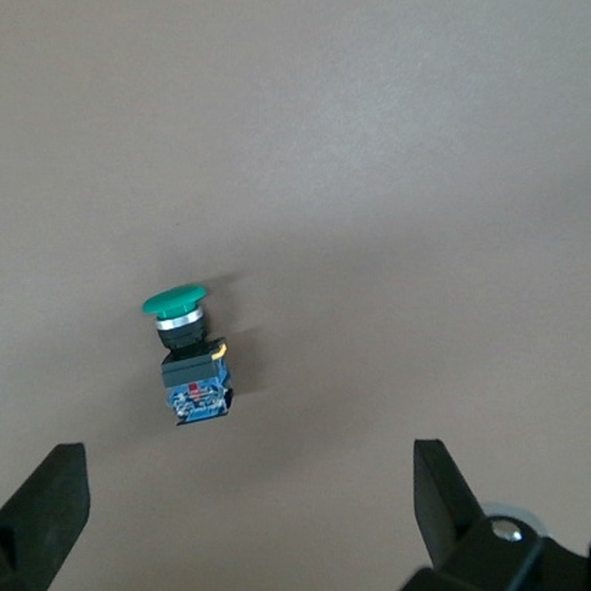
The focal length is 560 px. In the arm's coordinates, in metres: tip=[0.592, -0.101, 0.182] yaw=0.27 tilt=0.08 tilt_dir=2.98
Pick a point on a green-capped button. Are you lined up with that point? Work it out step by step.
Green-capped button: pixel (174, 303)
Spot straight below the gripper: (290, 319)
Gap right in the image ≈ -0.066 m
Gap up in the image ≈ 0.015 m
Image right, in the arm's axes = (cos(yaw), sin(yaw)) = (cos(0.27), sin(0.27)) = (0.964, 0.267)
Image up, in the arm's axes = (-sin(yaw), cos(yaw)) = (-0.267, 0.964)
Move = gap right × image right + gap up × image up = -0.066 × (0.964, 0.267) + 0.015 × (-0.267, 0.964) = (-0.068, -0.003) m
Target = tip + move = (0.592, -0.101) + (-0.068, -0.003) = (0.524, -0.104) m
Distance to move = √((-0.068)² + (-0.003)²) = 0.068 m
Lined up (within 0.02 m)? 0.068 ≥ 0.02, so no
